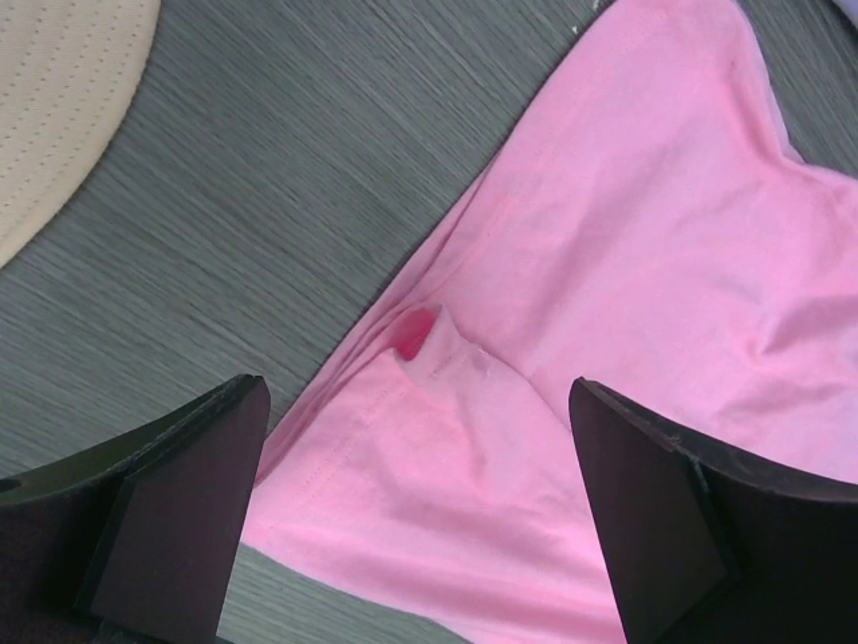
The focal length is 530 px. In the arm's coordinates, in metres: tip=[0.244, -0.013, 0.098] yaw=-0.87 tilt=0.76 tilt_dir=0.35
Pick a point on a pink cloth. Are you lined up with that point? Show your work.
Pink cloth: pixel (648, 244)
Going straight down, the gripper lands at: (360, 334)
Gap right in the picture ~ 0.146 m
Gap up in the picture ~ 0.038 m
Picture right, in the arm's axes = (cos(yaw), sin(yaw)) = (cos(-0.87), sin(-0.87)) = (0.645, -0.764)
Picture up, in the arm's axes = (-sin(yaw), cos(yaw)) = (0.764, 0.645)
Move = gap right * picture right + gap up * picture up = 0.146 * (0.645, -0.764) + 0.038 * (0.764, 0.645) = (0.123, -0.087) m
New position = tip + move = (0.244, -0.013) + (0.123, -0.087) = (0.367, -0.100) m
Distance to move = sqrt(0.123**2 + (-0.087)**2) = 0.151 m
Lined up (within 0.02 m)? 0.151 >= 0.02, so no
